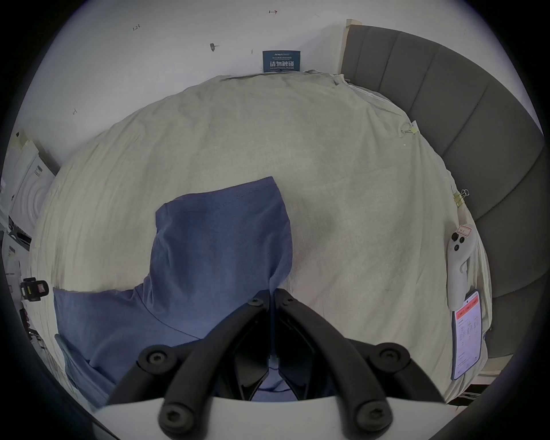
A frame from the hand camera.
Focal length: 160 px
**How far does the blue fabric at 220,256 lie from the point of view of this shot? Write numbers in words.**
one hundred fifty-one millimetres

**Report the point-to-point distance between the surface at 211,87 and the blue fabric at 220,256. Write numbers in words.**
six hundred thirty-seven millimetres

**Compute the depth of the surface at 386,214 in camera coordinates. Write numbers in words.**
one hundred eighty-four millimetres

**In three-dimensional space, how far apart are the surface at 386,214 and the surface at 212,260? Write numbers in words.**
two hundred seventeen millimetres

